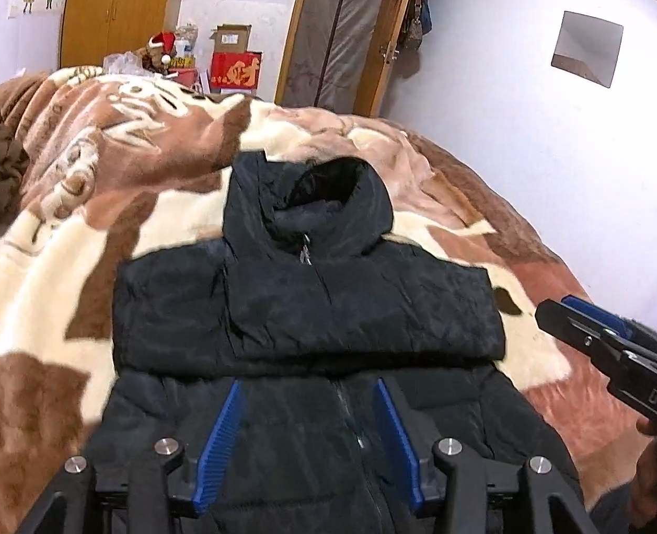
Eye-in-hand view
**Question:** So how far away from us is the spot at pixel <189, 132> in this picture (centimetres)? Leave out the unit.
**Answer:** 60.1

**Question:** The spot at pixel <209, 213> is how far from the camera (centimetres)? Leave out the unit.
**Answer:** 51.6

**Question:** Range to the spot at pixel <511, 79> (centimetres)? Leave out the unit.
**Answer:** 136.3

